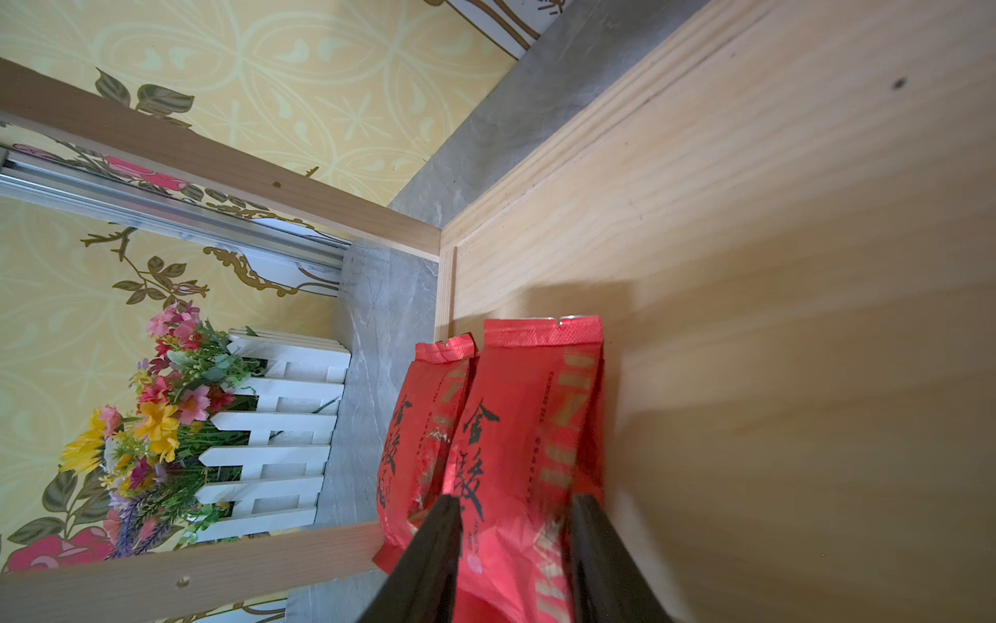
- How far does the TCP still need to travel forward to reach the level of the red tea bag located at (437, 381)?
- Still 71 mm.
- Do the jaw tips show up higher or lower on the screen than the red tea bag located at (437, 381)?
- The jaw tips are lower in the picture.
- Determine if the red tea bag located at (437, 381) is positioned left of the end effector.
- yes
